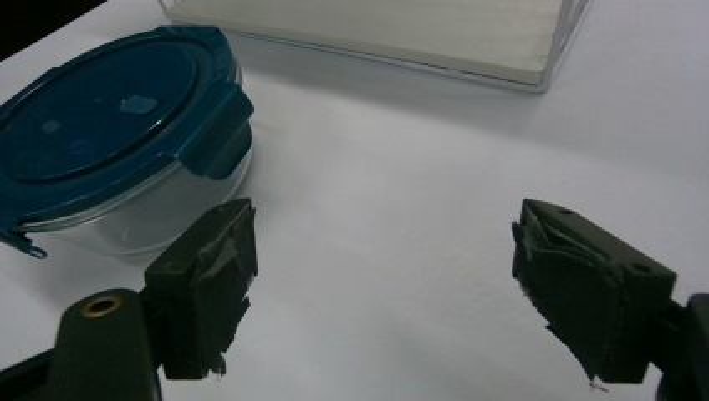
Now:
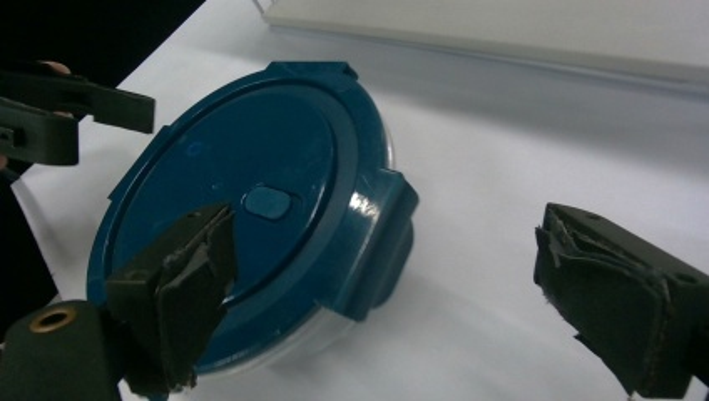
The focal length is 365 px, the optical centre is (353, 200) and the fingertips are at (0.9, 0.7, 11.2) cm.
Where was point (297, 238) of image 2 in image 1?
[156, 123]
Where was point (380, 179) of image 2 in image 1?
[224, 87]
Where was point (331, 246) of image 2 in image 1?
[183, 122]
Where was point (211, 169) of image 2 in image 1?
[96, 89]
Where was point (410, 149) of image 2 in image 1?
[273, 109]
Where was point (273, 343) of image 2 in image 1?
[113, 190]
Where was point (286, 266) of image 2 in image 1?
[146, 140]
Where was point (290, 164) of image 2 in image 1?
[160, 84]
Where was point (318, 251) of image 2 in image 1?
[172, 127]
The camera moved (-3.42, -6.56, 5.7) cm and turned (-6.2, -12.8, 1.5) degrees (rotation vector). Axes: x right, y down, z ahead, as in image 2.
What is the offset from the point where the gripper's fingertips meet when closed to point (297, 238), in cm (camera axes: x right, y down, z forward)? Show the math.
Match in image 1: (156, 123)
Lens distortion: small
With the camera's turn undone = (156, 123) rotated by (6.2, 12.8, -1.5) degrees = (245, 93)
Shift in y = 93 - 238 = -145 px
Pixels from centre = 93 - 200 = -107 px
Depth = (focal length × move down - pixels from centre × move ahead) / shift = (365 × (-6.56) - (-107) × 5.7) / (-145) = (-2394.4 - (-609.9)) / (-145) = -1784.5 / (-145) = 12.3 cm
Right of the camera = (x - centre x) × depth / focal length = (297 - 353) × 12.3 / 365 = -1.9 cm
Down from the camera = (y - centre y) × depth / focal length = (238 - 200) × 12.3 / 365 = 1.3 cm
Offset = (right, down, depth) - fingertips = (-1.9, 1.3, 12.3) - (0.9, 0.7, 11.2) = (-2.8, 0.6, 1.1) cm
Is that point where the fingertips would close? maybe
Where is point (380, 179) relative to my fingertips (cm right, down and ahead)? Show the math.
Match in image 1: (224, 87)
Lens distortion: small
With the camera's turn undone = (224, 87) rotated by (6.2, 12.8, -1.5) degrees = (304, 52)
Shift in y = 52 - 179 = -127 px
Pixels from centre = 52 - 200 = -148 px
Depth = (focal length × move down - pixels from centre × move ahead) / shift = (365 × (-6.56) - (-148) × 5.7) / (-127) = (-2394.4 - (-843.6)) / (-127) = -1550.8 / (-127) = 12.2 cm
Right of the camera = (x - centre x) × depth / focal length = (380 - 353) × 12.2 / 365 = 0.9 cm
Down from the camera = (y - centre y) × depth / focal length = (179 - 200) × 12.2 / 365 = -0.7 cm
Offset = (right, down, depth) - fingertips = (0.9, -0.7, 12.2) - (0.9, 0.7, 11.2) = (0.0, -1.4, 1.0) cm
Is that point where the fingertips would close? maybe
